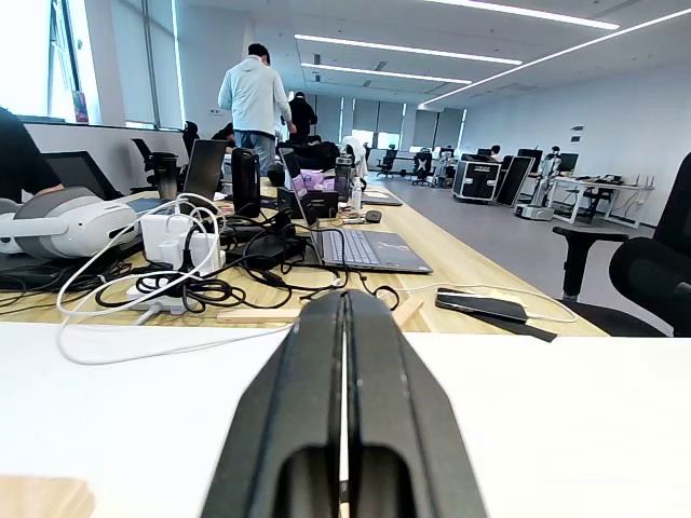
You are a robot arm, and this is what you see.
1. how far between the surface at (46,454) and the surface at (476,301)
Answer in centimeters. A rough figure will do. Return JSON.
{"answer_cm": 57}
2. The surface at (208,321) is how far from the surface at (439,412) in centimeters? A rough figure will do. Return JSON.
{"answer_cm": 45}
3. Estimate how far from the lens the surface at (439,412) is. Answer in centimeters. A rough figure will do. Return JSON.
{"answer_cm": 6}
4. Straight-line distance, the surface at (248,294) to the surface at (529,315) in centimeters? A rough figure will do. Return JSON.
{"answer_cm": 47}
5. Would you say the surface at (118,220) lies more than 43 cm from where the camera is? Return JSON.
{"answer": true}
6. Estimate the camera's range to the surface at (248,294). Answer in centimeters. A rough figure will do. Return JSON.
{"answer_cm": 55}
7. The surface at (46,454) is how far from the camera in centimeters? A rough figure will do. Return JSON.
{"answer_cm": 25}
